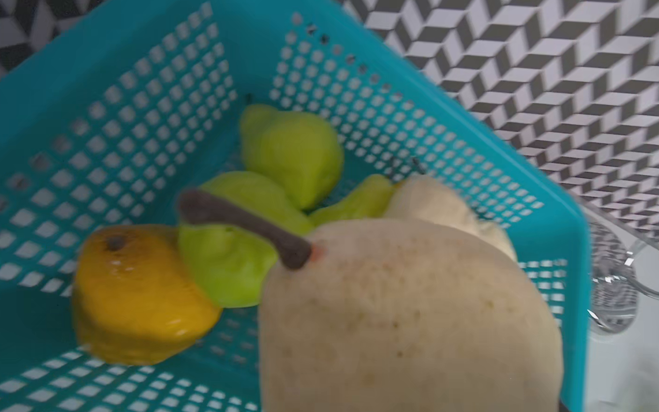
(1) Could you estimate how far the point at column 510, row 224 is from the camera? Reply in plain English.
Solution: About 295mm.
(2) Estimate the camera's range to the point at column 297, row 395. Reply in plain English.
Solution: The camera is 65mm from the point at column 297, row 395.
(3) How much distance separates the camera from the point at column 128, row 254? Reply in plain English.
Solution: It's about 179mm away.
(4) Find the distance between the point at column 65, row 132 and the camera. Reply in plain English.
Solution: Estimated at 181mm.
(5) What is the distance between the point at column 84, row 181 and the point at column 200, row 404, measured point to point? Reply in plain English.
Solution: It comes to 138mm.
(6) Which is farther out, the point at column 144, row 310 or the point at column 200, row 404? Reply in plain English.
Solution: The point at column 200, row 404 is the more distant one.
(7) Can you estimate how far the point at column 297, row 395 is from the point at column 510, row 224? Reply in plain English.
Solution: About 301mm.
